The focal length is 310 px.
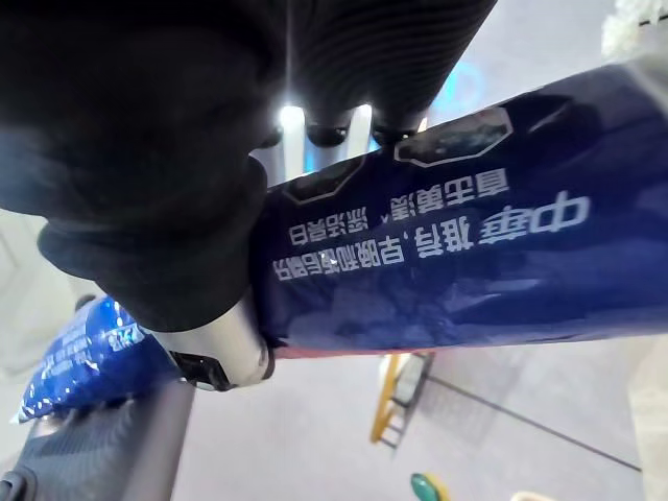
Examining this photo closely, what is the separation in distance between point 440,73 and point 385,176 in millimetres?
29

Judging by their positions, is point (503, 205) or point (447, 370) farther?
point (447, 370)

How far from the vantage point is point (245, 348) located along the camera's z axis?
94 mm

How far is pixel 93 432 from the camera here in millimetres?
130

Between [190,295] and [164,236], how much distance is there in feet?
0.060

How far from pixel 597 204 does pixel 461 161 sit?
26 mm

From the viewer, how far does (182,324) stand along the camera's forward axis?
0.264 feet

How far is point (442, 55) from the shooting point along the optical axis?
0.070 metres

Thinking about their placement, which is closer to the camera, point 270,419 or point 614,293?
point 614,293

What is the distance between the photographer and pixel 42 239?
2.47 inches

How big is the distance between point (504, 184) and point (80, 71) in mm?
71

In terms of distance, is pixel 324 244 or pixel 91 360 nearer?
pixel 324 244

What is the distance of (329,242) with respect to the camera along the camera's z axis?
83 mm

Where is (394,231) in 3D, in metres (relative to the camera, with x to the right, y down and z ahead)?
(0.016, -0.008, 0.075)

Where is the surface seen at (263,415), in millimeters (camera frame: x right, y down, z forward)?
(-164, 403, 831)

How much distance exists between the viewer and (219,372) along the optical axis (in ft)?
0.305

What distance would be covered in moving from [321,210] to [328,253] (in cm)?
1.1

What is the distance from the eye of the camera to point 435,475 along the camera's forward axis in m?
0.708

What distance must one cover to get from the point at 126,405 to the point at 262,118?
0.440 ft

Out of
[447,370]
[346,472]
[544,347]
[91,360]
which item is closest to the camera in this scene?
[91,360]

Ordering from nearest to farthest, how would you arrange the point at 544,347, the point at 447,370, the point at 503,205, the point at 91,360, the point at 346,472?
the point at 503,205 → the point at 91,360 → the point at 544,347 → the point at 447,370 → the point at 346,472

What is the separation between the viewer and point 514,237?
65 millimetres

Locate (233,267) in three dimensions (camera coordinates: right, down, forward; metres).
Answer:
(-0.023, 0.001, 0.078)
